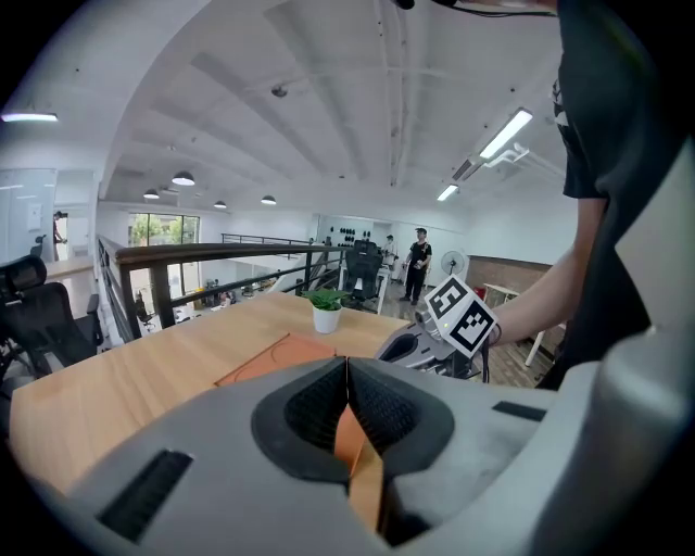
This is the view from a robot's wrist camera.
Measured in 3D, the distance from the spot at (231, 184) to the spot at (433, 141) is 6.90 metres.
From the camera's viewpoint, the closer of the spot at (231, 184) and the spot at (433, 141) is the spot at (433, 141).
Of the spot at (358, 249) and the spot at (293, 173), the one sitting further away is the spot at (293, 173).
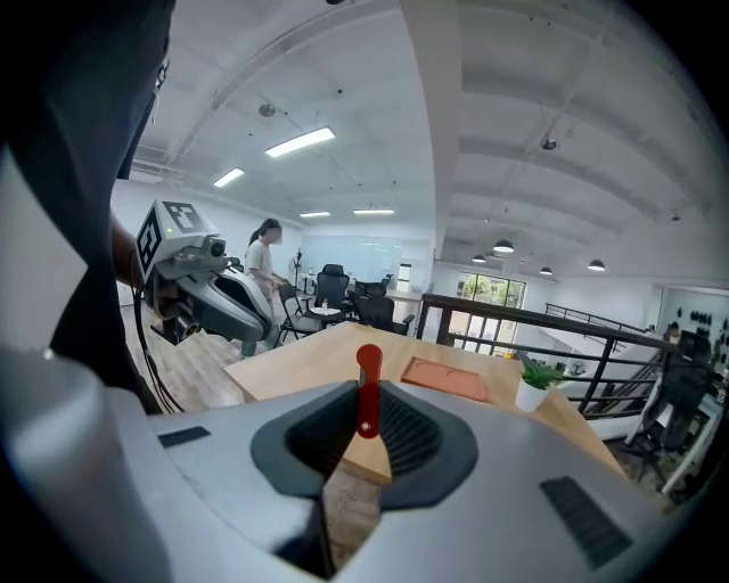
Measured in 3D, the distance from the spot at (257, 363) to the spot at (432, 220) is 6.06 metres.
From the camera's viewpoint, the closer of the spot at (257, 363) and the spot at (231, 185) is the spot at (257, 363).
Of the spot at (412, 361) and the spot at (432, 220), the one sitting further away is the spot at (432, 220).
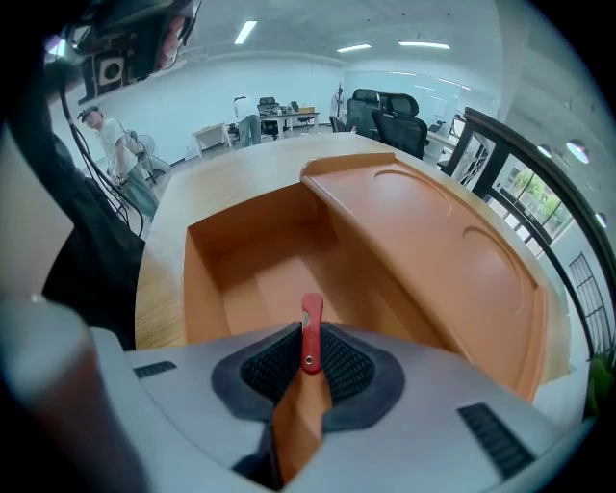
Measured in 3D, the distance from the spot at (288, 298) to the spot at (371, 244) is 0.09 metres.
From the camera's viewpoint, the closer of the spot at (220, 139) and the spot at (288, 298) is the spot at (288, 298).
Of the spot at (214, 134) and the spot at (361, 305), the one sitting further away is the spot at (214, 134).
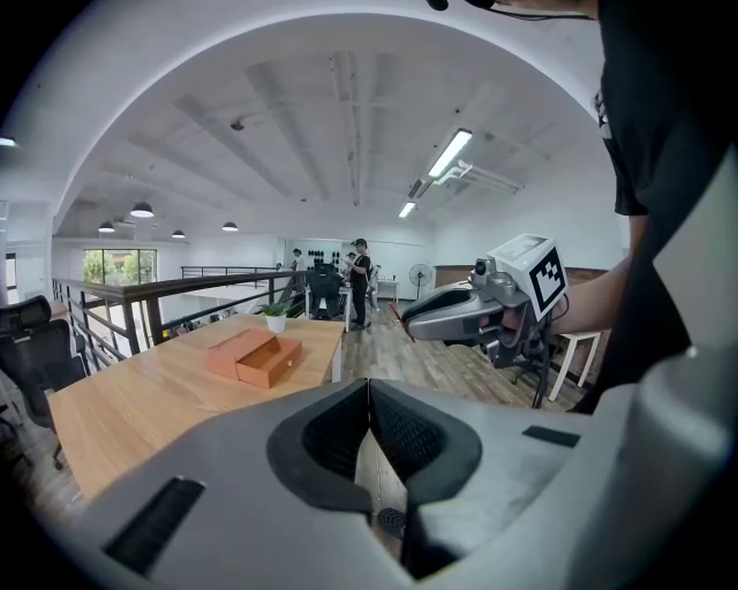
Measured in 3D, the distance from the spot at (264, 224) to the spot at (341, 188) is 2.97 metres.
From the camera's viewpoint, the closer of the spot at (347, 307) and the spot at (324, 193) is the spot at (347, 307).
Of the spot at (418, 326) and the spot at (496, 384), the one sitting further away is the spot at (496, 384).
